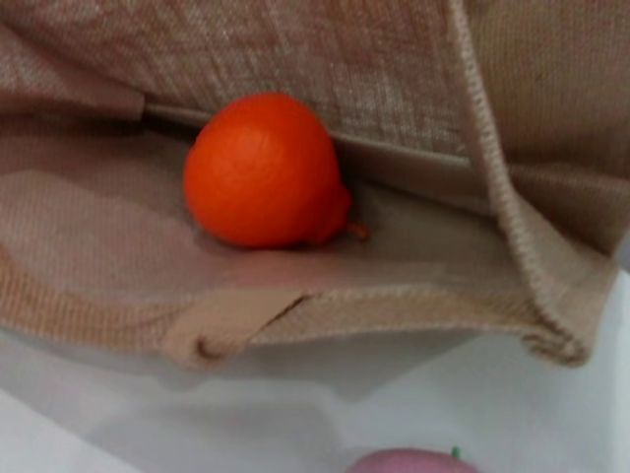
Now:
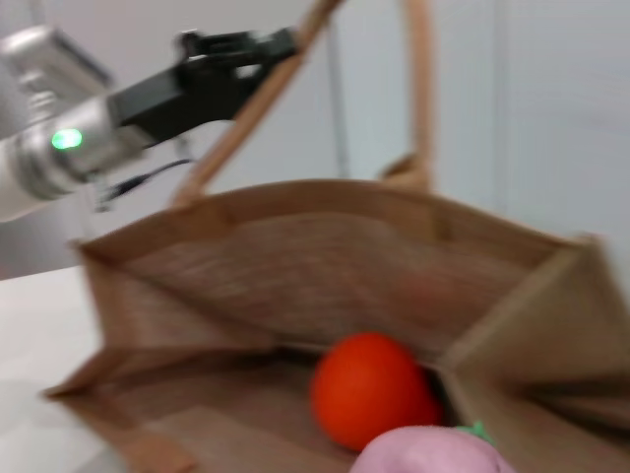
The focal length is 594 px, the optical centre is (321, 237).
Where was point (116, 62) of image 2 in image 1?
out of view
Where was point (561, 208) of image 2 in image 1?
out of view
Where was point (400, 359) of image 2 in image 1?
[315, 130]
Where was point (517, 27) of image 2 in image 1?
out of view
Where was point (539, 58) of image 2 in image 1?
out of view
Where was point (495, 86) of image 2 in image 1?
out of view
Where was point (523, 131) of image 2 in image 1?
out of view
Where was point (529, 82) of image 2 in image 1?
out of view
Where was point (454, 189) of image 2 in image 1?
out of view
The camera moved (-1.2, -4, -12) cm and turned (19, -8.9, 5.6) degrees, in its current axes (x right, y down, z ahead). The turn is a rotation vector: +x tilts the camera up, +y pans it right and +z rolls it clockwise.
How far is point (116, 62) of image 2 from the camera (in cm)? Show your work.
In image 1: out of view, so can't triangulate
Depth by eye ≈ 85.3 cm
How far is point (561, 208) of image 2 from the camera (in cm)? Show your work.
In image 1: out of view, so can't triangulate
Depth by eye ≈ 52.9 cm
